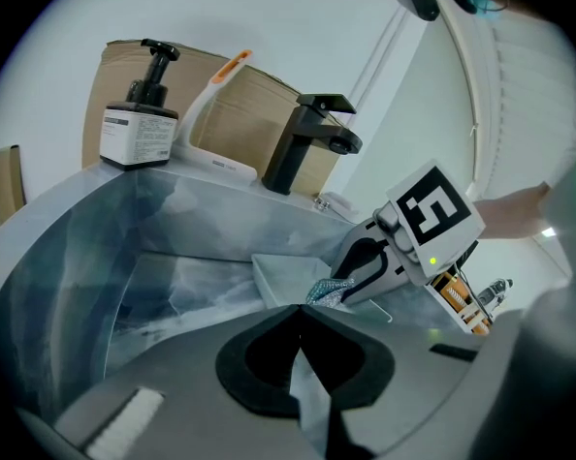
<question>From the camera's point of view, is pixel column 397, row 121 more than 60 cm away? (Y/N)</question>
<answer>N.</answer>
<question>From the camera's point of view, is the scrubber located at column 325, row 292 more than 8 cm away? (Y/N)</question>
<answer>Y.</answer>
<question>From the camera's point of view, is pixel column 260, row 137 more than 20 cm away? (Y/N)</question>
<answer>Y.</answer>
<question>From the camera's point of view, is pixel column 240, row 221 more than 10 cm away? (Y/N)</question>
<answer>Y.</answer>
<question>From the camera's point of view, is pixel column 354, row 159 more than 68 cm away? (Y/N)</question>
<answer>N.</answer>
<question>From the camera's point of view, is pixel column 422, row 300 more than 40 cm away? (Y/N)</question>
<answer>N.</answer>
